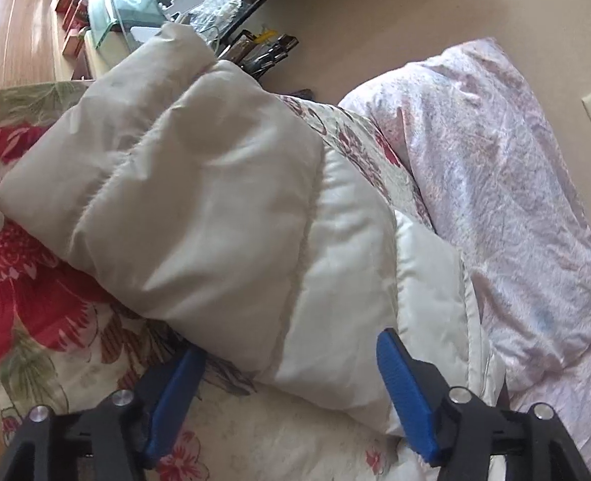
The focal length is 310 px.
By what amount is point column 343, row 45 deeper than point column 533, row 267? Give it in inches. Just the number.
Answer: 9.1
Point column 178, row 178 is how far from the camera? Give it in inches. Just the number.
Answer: 4.2
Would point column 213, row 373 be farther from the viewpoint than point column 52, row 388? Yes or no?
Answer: yes
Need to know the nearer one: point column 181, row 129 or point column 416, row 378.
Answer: point column 416, row 378
